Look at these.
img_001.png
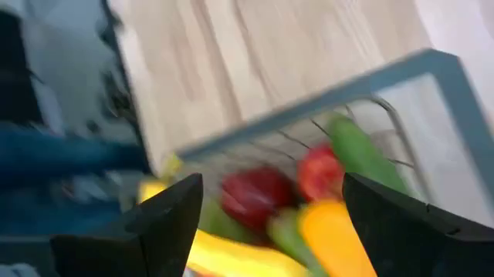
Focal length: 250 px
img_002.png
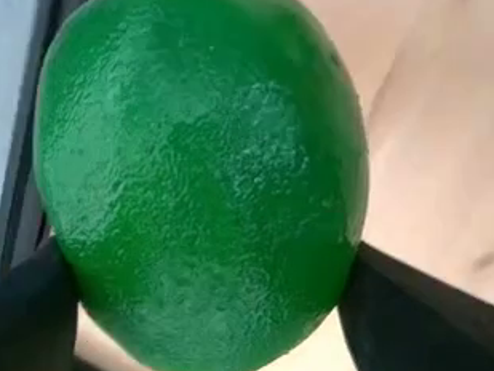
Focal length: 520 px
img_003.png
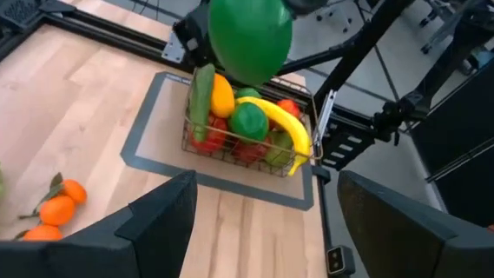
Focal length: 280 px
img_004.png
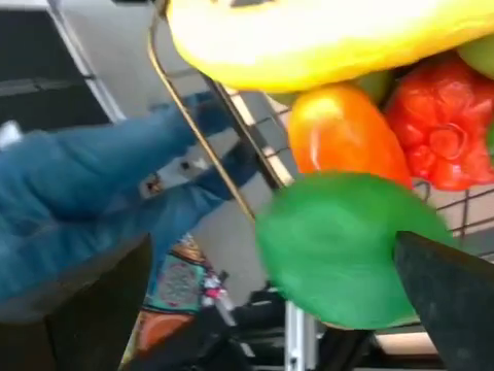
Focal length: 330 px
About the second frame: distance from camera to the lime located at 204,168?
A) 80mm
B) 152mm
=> A)
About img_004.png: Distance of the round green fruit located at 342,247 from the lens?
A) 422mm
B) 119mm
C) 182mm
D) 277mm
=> B)
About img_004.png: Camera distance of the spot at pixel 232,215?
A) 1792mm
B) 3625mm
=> A)
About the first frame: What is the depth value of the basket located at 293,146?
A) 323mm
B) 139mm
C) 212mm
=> A)
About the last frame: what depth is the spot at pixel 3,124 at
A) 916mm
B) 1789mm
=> B)
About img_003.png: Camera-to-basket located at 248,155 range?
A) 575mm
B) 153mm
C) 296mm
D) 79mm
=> A)
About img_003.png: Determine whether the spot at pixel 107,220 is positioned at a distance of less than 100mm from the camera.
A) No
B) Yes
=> B)
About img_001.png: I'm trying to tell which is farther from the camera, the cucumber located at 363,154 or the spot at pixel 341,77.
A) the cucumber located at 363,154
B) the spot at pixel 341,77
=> B)
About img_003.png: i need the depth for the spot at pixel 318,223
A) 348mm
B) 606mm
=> B)
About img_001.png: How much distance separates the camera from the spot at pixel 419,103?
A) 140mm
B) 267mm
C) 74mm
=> B)
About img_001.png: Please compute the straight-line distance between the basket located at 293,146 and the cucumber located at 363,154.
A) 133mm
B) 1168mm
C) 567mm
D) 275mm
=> A)
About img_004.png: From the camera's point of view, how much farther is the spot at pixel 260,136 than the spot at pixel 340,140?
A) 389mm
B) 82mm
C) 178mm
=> C)
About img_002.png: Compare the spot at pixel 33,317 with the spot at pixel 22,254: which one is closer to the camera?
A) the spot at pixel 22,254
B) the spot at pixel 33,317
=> B)
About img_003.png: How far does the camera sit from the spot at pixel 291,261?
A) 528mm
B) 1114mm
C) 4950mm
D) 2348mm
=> A)
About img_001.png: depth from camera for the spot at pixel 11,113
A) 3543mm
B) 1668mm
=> B)
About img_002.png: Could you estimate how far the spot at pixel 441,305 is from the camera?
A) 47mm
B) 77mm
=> B)
